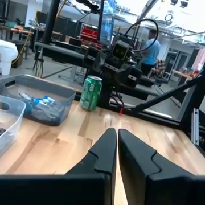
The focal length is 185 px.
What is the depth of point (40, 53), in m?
1.121
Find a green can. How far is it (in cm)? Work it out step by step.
Position in the image: (90, 92)
Opposite edges: (87, 110), (94, 76)
Size in the image = √((94 − 87)² + (110 − 76)²) = 35 px
Physical size ≈ 12.6 cm
Distance = focal length × physical size ÷ size in the image = 185 × 12.6 ÷ 35 = 66.6 cm
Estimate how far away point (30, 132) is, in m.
0.448
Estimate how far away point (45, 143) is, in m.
0.422
